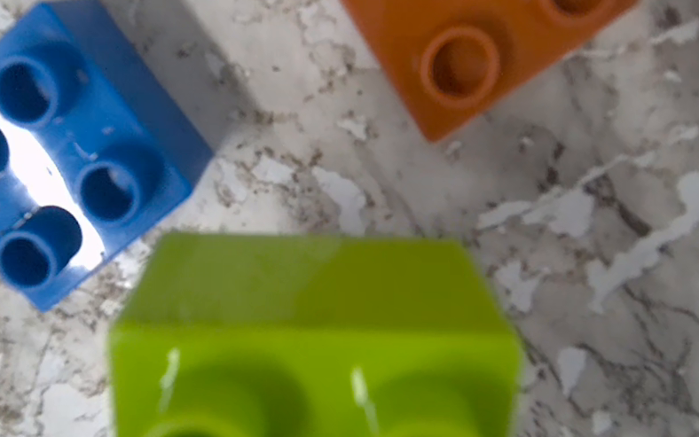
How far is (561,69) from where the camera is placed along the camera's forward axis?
0.100m

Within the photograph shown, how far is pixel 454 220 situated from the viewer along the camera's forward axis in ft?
0.352

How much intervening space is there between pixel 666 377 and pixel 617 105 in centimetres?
5.1

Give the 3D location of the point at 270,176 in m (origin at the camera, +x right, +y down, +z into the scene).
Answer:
(-0.014, -0.007, 0.103)

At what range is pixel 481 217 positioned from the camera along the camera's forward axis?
0.353 ft

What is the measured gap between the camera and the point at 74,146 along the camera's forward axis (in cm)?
7.9

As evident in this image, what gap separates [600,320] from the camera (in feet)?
0.380

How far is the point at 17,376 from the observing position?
113mm

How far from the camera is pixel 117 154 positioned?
7.8 centimetres

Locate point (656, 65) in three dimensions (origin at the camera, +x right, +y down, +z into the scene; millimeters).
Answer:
(48, -23, 100)

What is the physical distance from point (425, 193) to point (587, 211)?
2.8cm

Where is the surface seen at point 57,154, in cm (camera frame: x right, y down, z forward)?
(-4.1, -0.8, 7.9)

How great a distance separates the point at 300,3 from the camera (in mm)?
93

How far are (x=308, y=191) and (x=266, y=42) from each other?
2.5 centimetres

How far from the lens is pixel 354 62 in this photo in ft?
0.318
